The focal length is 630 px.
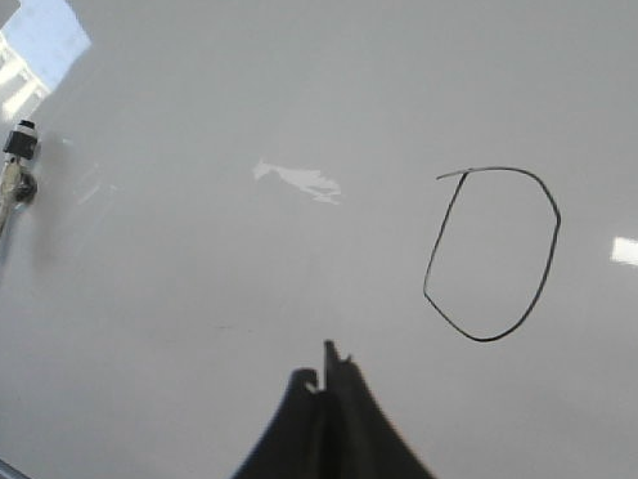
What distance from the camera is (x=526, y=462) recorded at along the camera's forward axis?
0.382 metres

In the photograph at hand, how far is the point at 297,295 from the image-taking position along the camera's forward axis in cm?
46.8

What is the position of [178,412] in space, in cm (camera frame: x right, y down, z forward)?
(-11.3, 13.9, 51.0)

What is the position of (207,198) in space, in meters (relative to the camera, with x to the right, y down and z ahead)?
(-0.091, -0.033, 0.515)

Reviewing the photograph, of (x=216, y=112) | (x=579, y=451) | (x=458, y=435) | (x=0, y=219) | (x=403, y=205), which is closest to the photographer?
(x=579, y=451)

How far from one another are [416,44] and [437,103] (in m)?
0.048

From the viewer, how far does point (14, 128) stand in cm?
63.4

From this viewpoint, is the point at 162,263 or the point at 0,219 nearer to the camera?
the point at 162,263

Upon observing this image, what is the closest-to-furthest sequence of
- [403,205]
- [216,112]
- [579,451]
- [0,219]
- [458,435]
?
[579,451] < [458,435] < [403,205] < [216,112] < [0,219]

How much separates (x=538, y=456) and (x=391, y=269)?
146 mm

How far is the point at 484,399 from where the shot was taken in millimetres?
397

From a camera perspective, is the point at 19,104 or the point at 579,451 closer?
the point at 579,451

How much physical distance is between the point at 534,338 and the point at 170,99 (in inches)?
13.82

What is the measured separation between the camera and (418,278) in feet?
1.403

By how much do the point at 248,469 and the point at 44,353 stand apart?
22.31 inches

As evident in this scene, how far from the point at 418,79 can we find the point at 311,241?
0.138 meters

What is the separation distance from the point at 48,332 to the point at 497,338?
407 mm

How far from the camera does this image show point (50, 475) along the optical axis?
57.3cm

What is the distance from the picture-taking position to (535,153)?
0.403 meters

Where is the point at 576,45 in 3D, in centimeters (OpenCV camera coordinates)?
(16.1, -12.1, 40.0)

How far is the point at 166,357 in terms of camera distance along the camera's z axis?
20.47 inches

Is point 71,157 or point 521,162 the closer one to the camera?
point 521,162

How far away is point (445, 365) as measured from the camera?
411 millimetres
